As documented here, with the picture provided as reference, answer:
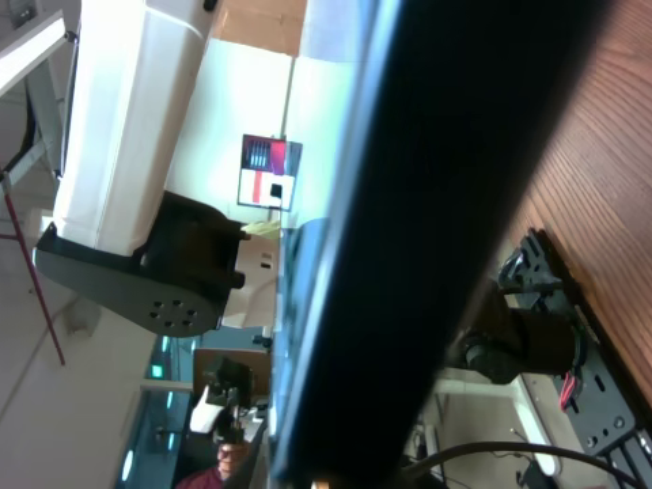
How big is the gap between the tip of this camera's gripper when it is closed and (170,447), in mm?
5374

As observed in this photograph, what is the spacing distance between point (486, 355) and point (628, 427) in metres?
0.126

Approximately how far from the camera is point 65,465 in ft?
14.223

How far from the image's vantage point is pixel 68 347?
4931 mm

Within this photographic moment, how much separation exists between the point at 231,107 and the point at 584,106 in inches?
149.86

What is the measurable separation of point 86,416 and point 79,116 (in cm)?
534.3

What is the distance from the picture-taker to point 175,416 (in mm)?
4894

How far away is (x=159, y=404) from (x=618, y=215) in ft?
17.403

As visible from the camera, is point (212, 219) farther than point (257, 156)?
No

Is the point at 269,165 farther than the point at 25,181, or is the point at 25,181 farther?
the point at 25,181

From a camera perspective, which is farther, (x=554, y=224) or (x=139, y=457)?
(x=139, y=457)

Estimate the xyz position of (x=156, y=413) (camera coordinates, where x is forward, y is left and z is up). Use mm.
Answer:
(4844, 1854, -1856)

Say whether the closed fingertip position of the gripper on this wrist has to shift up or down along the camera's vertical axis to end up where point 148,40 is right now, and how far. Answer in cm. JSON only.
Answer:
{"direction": "up", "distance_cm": 13.1}

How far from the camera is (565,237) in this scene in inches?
19.09

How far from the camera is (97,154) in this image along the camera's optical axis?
24.8cm

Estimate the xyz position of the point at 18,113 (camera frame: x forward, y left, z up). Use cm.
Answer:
(394.1, 275.4, 117.4)

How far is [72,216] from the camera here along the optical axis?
275 millimetres

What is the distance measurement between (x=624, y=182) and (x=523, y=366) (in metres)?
0.203

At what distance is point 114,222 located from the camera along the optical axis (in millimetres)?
277

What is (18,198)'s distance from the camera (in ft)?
13.691

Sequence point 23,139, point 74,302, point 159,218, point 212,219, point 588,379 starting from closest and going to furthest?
1. point 159,218
2. point 212,219
3. point 588,379
4. point 23,139
5. point 74,302

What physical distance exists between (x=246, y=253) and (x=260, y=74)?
12.593 feet

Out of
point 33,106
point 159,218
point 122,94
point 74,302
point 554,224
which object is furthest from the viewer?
point 74,302

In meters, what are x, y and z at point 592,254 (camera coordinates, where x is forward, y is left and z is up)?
(0.443, -0.272, -0.010)

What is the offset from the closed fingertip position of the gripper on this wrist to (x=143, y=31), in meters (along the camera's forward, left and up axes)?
(0.110, 0.086, 0.134)

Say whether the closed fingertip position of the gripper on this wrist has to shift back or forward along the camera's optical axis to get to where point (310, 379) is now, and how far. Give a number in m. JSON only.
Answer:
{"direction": "back", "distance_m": 0.030}

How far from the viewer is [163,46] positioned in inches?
8.28
